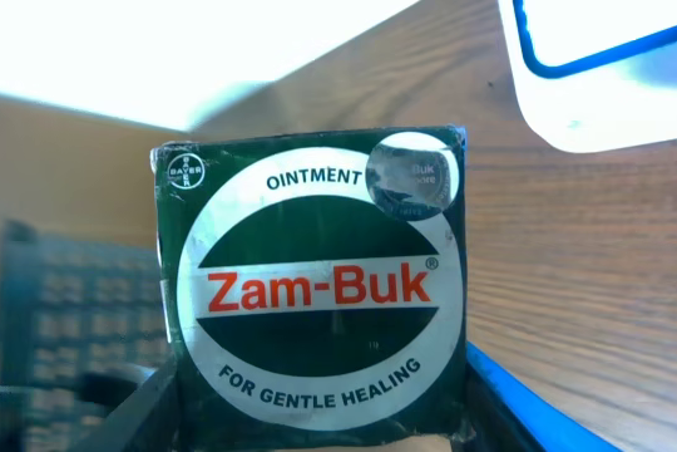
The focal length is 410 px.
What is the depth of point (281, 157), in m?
0.074
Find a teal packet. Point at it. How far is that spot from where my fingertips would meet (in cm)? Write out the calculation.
Where the fingertips would meet: pixel (310, 373), depth ≈ 9.5 cm
Teal packet: pixel (312, 219), depth ≈ 7.4 cm
Forward = object depth - fingertip depth = 7.4 - 9.5 = -2.1 cm
Right of the fingertips ≈ 0.1 cm
Down from the fingertips ≈ -3.6 cm
Total distance = √(forward² + right² + down²) = √((-2.1)² + 0.1² + (-3.6)²) = 4.2 cm
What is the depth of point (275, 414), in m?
0.074
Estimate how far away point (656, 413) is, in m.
0.197
